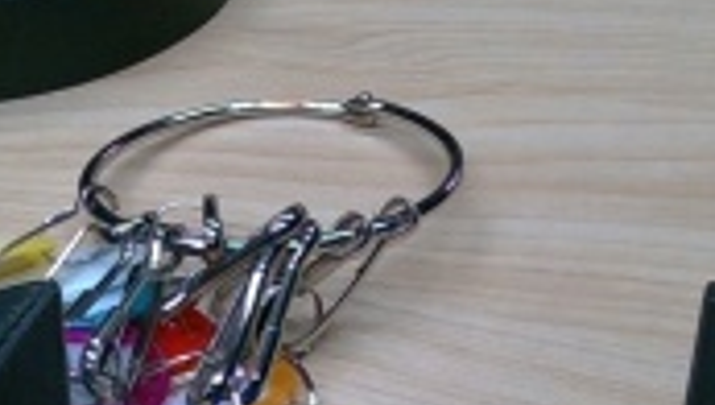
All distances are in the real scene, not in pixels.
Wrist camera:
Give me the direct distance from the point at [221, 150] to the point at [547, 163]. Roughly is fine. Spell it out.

eight centimetres

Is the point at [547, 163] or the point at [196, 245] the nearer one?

the point at [196, 245]

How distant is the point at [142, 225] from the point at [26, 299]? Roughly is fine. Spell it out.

nine centimetres

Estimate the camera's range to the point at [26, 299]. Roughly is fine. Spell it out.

nine centimetres

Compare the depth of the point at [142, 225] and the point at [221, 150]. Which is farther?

the point at [221, 150]

